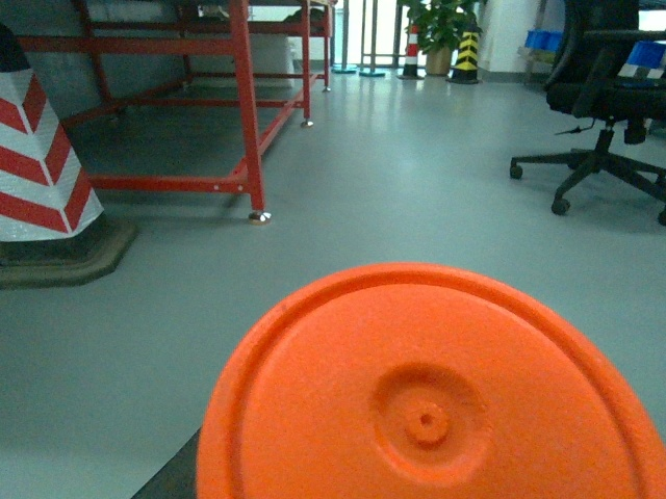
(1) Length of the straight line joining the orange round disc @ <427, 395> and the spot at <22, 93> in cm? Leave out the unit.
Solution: 127.5
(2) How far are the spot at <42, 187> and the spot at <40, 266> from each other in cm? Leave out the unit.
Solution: 22.1
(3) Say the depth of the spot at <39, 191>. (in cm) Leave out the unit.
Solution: 107.0
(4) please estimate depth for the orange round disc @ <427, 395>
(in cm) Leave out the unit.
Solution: 9.7
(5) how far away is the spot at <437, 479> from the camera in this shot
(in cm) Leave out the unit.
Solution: 8.6
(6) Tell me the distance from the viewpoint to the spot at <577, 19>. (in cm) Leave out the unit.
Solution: 145.7
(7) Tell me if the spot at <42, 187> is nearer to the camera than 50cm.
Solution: no
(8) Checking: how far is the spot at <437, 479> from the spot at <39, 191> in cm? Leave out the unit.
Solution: 128.5
